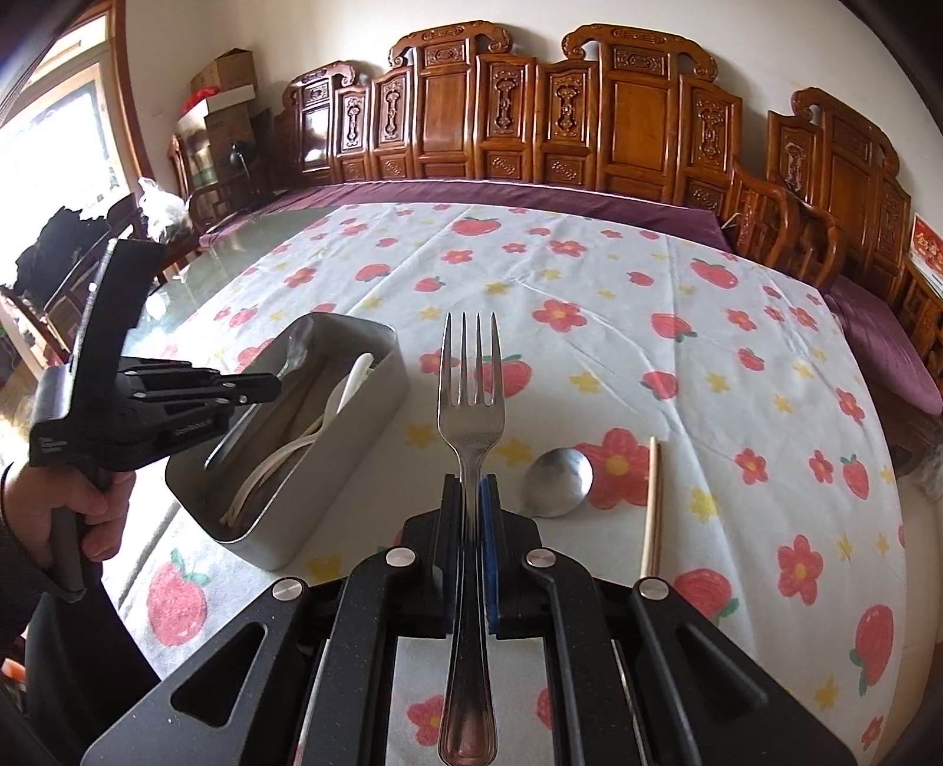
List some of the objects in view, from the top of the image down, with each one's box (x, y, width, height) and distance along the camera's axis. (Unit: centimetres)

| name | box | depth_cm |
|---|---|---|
| carved wooden armchair | [168, 136, 103, 120] | 122.5 |
| purple seat cushion | [200, 179, 533, 73] | 79.1 |
| gray plastic box | [166, 313, 243, 257] | 19.0 |
| wooden chopstick | [639, 437, 23, 142] | 20.1 |
| silver metal spoon | [523, 448, 70, 69] | 23.1 |

